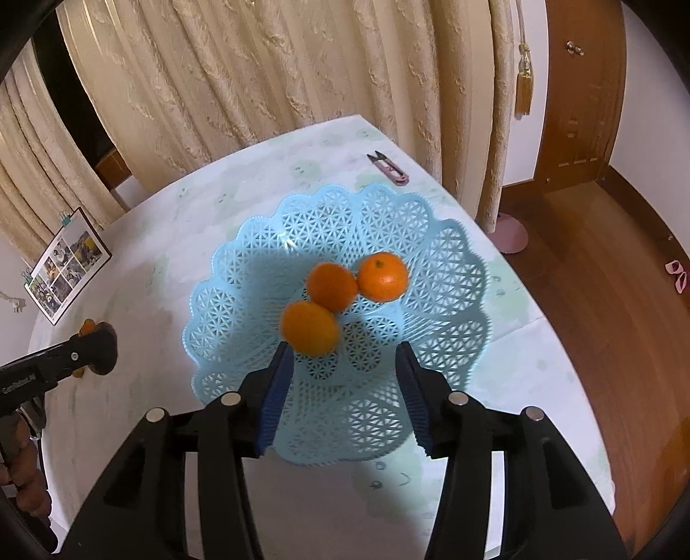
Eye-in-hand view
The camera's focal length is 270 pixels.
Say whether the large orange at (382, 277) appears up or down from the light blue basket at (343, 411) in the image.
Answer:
up
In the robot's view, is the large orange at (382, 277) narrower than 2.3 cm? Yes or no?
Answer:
No
